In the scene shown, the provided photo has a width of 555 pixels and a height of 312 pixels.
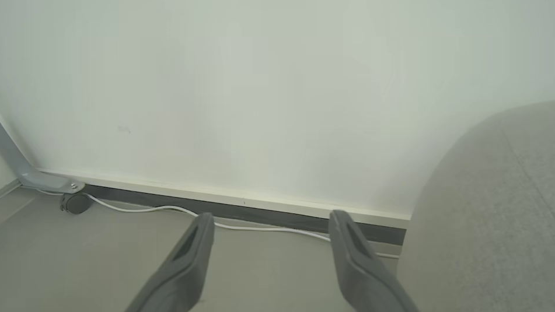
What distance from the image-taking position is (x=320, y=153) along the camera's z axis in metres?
0.51

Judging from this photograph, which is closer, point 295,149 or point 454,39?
point 454,39

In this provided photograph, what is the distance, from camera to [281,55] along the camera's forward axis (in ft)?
1.45

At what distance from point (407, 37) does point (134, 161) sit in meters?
0.59

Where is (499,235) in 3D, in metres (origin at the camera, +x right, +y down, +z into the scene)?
(0.130, 0.046, 0.165)

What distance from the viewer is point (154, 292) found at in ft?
0.23

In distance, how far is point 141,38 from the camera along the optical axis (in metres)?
0.49

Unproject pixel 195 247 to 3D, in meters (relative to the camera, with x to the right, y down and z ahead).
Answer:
(-0.026, 0.028, 0.086)

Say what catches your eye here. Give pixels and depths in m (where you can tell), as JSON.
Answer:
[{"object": "seat", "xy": [536, 224], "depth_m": 0.149}, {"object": "dark skirting board", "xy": [245, 211], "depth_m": 0.634}, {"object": "pale wall", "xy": [245, 79], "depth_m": 0.479}, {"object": "white cable", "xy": [146, 210]}]

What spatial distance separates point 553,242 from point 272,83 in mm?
395

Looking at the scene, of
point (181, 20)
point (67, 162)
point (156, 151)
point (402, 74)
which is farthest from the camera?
point (67, 162)

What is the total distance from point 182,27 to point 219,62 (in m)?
0.07

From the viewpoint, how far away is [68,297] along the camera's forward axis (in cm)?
49.5

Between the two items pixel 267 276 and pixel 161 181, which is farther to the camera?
pixel 161 181

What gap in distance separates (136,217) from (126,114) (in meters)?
0.26

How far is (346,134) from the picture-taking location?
18.88 inches

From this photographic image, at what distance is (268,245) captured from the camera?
57.7 centimetres

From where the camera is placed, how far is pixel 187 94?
1.721 ft
